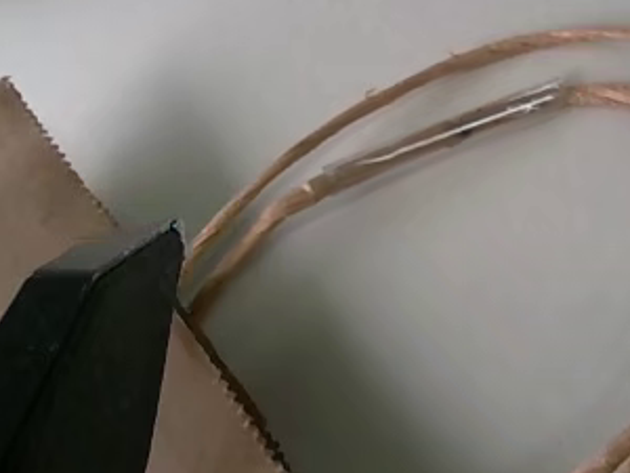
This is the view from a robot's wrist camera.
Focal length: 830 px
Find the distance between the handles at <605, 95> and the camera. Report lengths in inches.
5.4 in
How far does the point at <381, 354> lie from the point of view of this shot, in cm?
14.3 cm
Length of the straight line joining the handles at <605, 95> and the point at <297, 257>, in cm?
6.3 cm
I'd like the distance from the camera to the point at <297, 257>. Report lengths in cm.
15.6 cm
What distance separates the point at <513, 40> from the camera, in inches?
5.8 in
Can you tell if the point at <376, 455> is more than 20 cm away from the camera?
Nope
